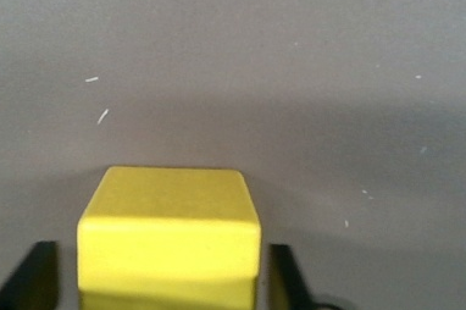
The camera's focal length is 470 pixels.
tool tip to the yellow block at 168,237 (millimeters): 55
